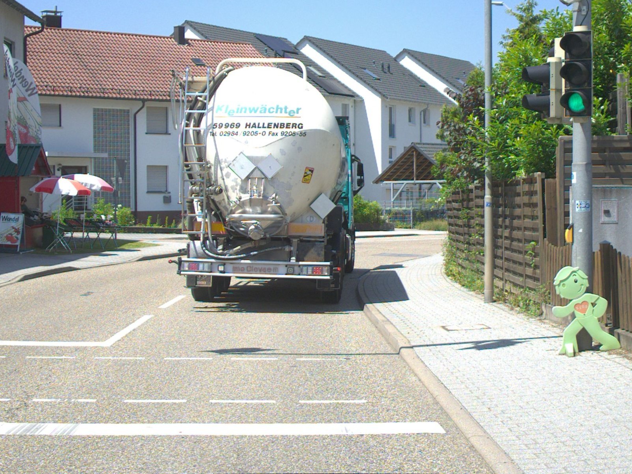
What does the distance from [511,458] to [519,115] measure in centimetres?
1193

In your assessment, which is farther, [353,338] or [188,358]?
[353,338]

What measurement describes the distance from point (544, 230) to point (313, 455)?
973 cm

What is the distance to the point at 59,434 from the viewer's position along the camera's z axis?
9.37 meters

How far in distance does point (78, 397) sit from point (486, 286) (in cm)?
1294

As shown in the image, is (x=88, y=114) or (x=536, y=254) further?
(x=88, y=114)

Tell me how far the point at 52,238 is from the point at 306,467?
110 ft

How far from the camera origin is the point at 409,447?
8929 mm

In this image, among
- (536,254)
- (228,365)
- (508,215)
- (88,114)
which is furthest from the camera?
(88,114)

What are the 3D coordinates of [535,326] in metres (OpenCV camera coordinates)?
(2.65, 1.07, 16.35)

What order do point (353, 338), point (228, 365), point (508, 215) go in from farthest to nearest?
point (508, 215) > point (353, 338) > point (228, 365)

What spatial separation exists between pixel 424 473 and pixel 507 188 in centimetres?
1360

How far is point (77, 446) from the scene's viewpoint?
29.2ft

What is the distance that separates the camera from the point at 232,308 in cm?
2146

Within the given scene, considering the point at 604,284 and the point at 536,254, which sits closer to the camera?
the point at 604,284

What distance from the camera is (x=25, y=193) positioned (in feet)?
125

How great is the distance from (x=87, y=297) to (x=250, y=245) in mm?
3961

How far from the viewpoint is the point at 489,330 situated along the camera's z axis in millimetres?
15975

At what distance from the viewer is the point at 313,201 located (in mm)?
20396

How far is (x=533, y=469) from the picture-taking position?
7.98 metres

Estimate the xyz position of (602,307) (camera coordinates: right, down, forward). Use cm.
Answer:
(271, 66, 1280)

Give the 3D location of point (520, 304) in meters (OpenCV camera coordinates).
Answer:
(2.91, 0.95, 19.24)

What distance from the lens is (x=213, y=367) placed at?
44.1ft
